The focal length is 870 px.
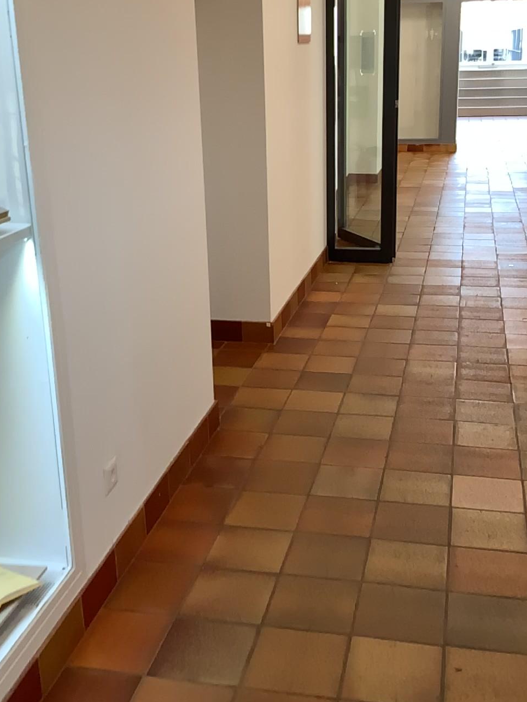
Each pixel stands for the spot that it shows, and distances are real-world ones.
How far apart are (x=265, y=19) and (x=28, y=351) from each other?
2751 mm

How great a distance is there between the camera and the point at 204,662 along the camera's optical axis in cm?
237

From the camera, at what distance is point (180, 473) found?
11.0 feet

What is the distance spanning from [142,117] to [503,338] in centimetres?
266

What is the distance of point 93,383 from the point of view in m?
2.57

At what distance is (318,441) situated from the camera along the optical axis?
11.9 feet

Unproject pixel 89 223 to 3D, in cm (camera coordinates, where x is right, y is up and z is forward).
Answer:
(-49, 36, 247)

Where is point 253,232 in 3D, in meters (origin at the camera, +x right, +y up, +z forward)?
(-0.05, 0.63, 4.61)

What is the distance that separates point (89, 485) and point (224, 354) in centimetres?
204

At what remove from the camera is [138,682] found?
230 cm

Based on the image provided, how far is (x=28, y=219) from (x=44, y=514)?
822 mm

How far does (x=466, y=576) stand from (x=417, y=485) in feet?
1.89

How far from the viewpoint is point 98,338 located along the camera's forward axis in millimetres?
2577

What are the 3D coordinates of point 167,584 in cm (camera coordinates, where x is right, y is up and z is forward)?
(-29, -70, 269)

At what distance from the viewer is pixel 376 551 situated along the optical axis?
2831 mm

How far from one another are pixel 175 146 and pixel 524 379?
6.80 ft

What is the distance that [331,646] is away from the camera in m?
2.41

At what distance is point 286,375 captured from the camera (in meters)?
4.30
